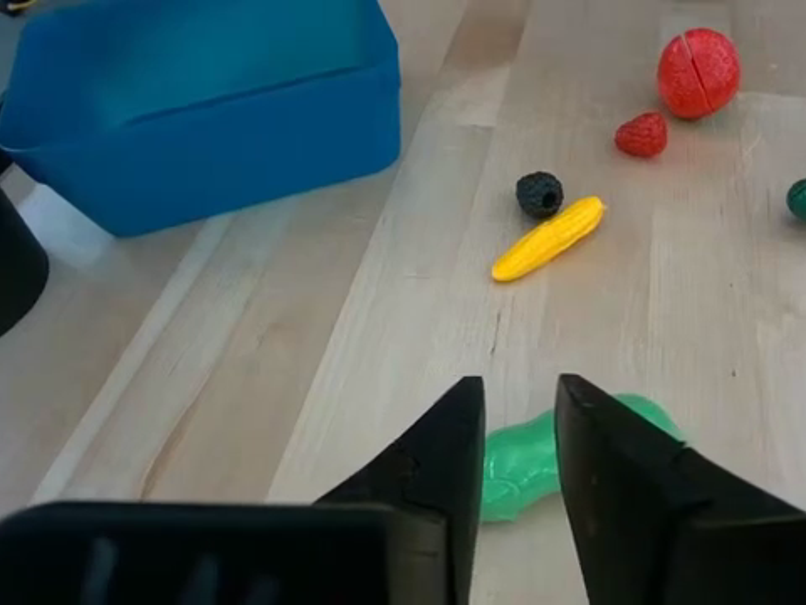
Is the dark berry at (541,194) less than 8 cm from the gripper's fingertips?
no
